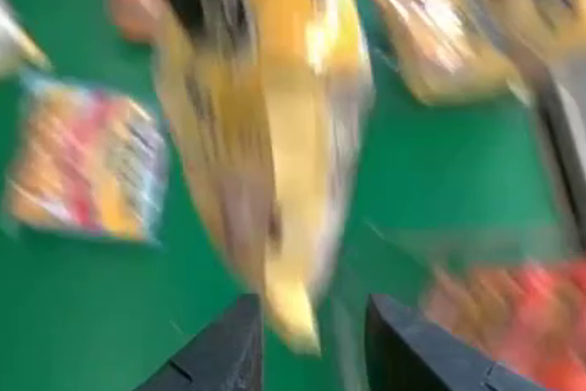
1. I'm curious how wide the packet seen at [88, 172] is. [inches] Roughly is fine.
5 inches
